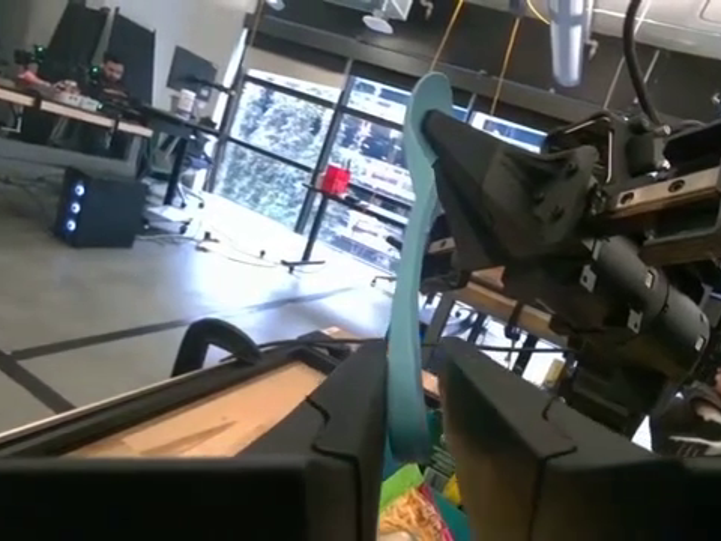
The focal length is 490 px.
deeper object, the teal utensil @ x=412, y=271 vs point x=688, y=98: point x=688, y=98
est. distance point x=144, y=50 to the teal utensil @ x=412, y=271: 4.32m
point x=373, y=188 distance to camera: 4.63m
